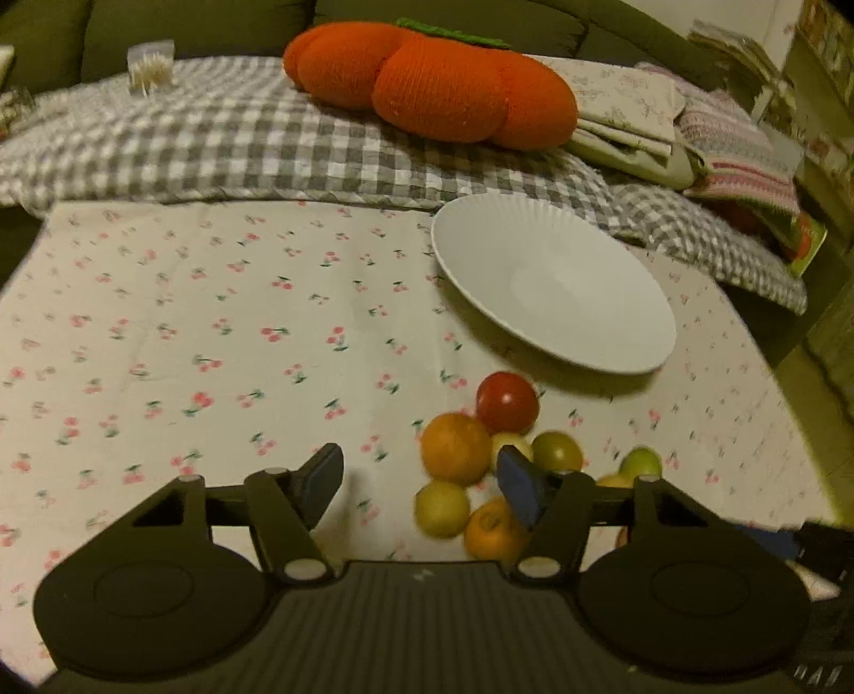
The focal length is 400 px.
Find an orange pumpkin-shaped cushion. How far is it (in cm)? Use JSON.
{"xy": [434, 87], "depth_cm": 29.5}
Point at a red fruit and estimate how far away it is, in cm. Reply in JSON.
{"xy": [508, 405], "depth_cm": 21.2}
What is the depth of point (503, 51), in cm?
34.7
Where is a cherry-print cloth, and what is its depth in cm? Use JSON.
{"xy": [218, 343], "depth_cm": 22.1}
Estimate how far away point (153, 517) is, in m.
0.070
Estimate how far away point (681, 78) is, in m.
0.554
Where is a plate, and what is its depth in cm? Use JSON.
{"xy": [540, 270], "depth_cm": 34.0}
